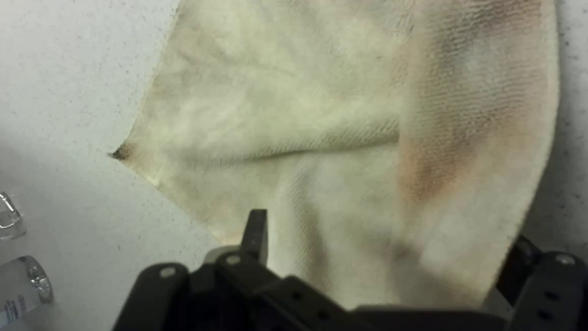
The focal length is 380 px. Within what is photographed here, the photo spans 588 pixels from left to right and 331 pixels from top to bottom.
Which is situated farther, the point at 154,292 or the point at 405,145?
the point at 405,145

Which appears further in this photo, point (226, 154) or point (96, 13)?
point (96, 13)

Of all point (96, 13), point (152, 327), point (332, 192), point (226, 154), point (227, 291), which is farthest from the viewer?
point (96, 13)

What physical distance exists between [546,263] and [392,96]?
3.55 inches

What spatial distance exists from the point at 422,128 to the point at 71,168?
343 millimetres

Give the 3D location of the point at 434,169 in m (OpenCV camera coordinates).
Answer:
(0.062, 0.002, 0.167)

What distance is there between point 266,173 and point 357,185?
58 millimetres

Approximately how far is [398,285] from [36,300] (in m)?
0.542

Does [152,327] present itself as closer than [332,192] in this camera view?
Yes

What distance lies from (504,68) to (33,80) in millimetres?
383

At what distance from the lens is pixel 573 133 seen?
142 millimetres

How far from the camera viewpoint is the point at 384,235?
194 millimetres

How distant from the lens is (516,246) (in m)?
0.126

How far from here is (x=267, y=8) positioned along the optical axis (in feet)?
0.637

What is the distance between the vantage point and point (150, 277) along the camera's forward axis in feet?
0.345

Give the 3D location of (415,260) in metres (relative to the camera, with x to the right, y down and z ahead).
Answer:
(0.058, 0.045, 0.179)

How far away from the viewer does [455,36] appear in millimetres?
149

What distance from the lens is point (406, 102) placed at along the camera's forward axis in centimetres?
16.6

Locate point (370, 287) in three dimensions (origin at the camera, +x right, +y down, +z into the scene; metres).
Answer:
(0.042, 0.068, 0.208)

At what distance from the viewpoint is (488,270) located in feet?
0.466

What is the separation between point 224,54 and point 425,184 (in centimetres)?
13.3

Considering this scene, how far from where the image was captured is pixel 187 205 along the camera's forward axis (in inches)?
10.37

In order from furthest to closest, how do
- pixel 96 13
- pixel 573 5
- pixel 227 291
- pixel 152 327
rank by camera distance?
pixel 96 13 → pixel 573 5 → pixel 227 291 → pixel 152 327
